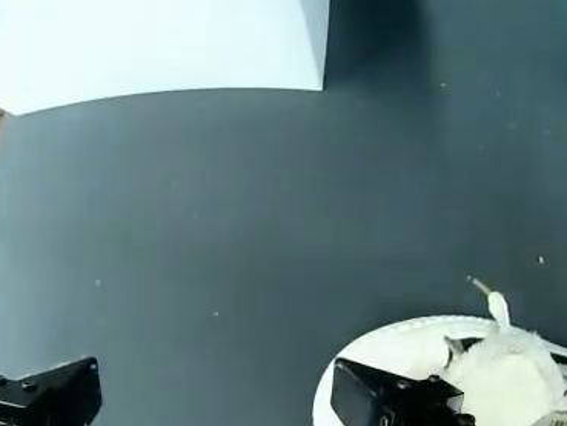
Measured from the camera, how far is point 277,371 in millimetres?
181

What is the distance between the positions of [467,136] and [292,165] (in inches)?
5.00

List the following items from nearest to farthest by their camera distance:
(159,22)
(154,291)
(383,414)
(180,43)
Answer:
(383,414)
(159,22)
(180,43)
(154,291)

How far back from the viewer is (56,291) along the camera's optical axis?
22.3 cm

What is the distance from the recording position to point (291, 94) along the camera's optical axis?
0.224m

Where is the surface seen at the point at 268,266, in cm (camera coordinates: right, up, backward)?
(-0.9, -3.3, -19.8)

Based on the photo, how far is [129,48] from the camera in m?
0.189

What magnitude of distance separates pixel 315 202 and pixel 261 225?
0.037 meters

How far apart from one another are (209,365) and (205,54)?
0.677 ft

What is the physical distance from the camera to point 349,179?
0.203 metres

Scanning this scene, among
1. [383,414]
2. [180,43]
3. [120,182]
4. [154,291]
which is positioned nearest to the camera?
[383,414]

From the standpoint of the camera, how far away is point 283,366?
0.181m

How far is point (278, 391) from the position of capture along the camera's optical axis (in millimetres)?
178

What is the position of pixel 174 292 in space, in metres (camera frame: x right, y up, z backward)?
(-0.073, -0.054, -0.204)

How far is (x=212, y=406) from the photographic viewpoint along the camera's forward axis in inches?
7.13

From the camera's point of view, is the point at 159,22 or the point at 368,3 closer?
the point at 159,22

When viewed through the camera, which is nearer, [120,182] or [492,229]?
[492,229]

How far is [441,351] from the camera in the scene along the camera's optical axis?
0.520 ft

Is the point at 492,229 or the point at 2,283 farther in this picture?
the point at 2,283

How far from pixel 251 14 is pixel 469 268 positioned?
19.2 centimetres

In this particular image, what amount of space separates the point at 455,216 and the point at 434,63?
11.8 centimetres

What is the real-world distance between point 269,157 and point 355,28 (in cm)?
13.6

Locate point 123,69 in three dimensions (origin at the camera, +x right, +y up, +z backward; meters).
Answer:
(-0.119, 0.119, -0.218)
